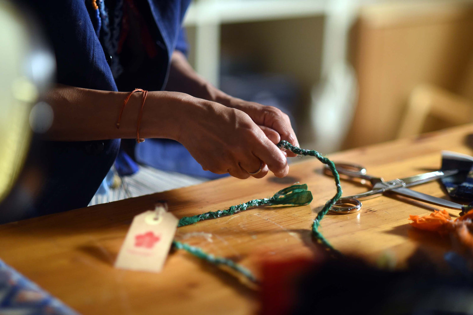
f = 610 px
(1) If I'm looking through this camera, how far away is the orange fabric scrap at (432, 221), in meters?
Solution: 0.650 meters
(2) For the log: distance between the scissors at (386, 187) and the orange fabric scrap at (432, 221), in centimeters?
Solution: 10.3 centimeters
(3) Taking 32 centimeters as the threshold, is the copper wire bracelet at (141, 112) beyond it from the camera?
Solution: yep
